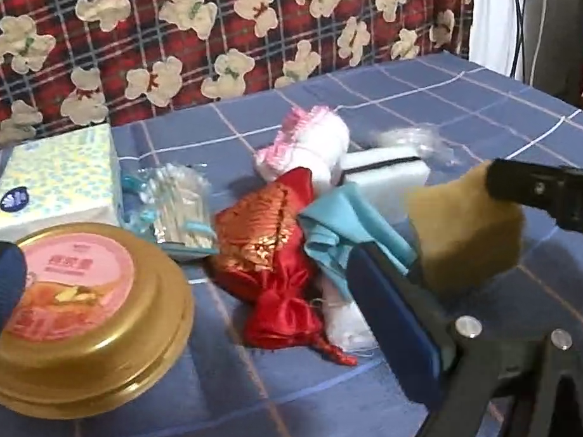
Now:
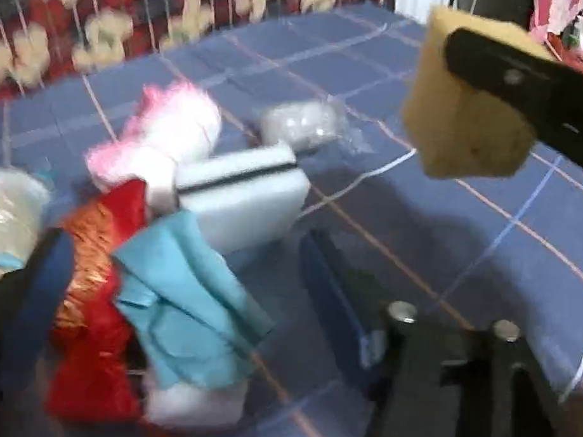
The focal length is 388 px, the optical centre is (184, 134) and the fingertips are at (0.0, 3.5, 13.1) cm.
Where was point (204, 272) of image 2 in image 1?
[369, 222]
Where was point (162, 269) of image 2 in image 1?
[342, 219]
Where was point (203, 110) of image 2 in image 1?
[339, 127]
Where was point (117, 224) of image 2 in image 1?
[297, 196]
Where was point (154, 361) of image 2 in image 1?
[336, 285]
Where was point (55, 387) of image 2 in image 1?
[243, 320]
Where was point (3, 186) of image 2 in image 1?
[176, 173]
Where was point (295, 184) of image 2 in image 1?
[421, 170]
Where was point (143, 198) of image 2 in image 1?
[310, 180]
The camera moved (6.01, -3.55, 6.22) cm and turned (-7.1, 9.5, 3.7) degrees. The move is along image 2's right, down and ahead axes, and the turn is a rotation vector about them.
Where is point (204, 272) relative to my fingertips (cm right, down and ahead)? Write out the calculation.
Match in image 1: (369, 222)
Lens distortion: noticeable, but triangulation still works here
With the camera's turn undone = (369, 222) rotated by (7.1, -9.5, -3.7) degrees = (296, 160)
Shift in y = 160 - 272 = -112 px
Pixels from centre = 160 - 134 = 26 px
Depth = (focal length × move down - pixels from centre × move ahead) / shift = (388 × (-3.55) - 26 × 6.22) / (-112) = (-1377.4 - 161.72) / (-112) = -1539.12 / (-112) = 13.7 cm
Right of the camera ≈ 0.7 cm
Down from the camera ≈ 5.1 cm
From the fingertips = (right, down, depth) - fingertips = (0.7, 5.1, 13.7) - (0.0, 3.5, 13.1) = (0.7, 1.6, 0.6) cm
Is that point where the fingertips would close? maybe
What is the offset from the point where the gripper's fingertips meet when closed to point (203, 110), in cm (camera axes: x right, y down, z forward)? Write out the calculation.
Match in image 1: (339, 127)
Lens distortion: too large to triangulate
Depth ≈ 25.0 cm
Right of the camera = (x - centre x) × depth / focal length = (203 - 184) × 25.0 / 388 = 1.2 cm
Down from the camera = (y - centre y) × depth / focal length = (110 - 134) × 25.0 / 388 = -1.5 cm
From the fingertips = (right, down, depth) - fingertips = (1.2, -1.5, 25.0) - (0.0, 3.5, 13.1) = (1.2, -5.0, 11.9) cm
Is that point where the fingertips would close? no
